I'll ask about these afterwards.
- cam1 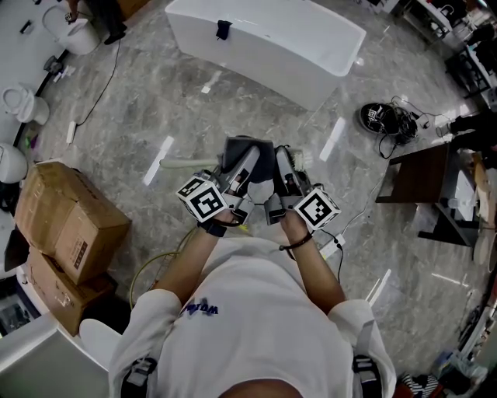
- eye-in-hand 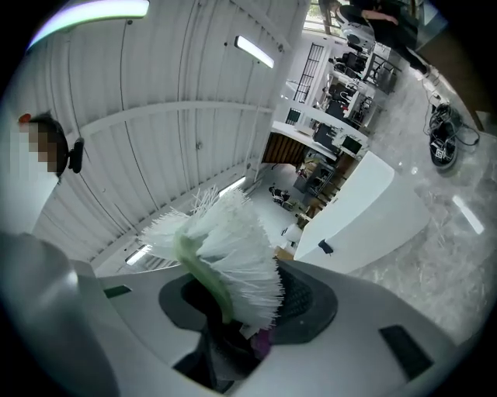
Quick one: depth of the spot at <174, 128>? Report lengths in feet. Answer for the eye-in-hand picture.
Roughly 4.6 feet.
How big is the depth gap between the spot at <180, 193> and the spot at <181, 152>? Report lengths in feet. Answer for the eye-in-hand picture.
Roughly 1.4 feet.
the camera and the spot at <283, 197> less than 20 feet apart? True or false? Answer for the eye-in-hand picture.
True.
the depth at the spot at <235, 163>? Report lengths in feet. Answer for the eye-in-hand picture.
Roughly 11.0 feet.
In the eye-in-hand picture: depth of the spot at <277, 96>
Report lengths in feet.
Roughly 8.7 feet.
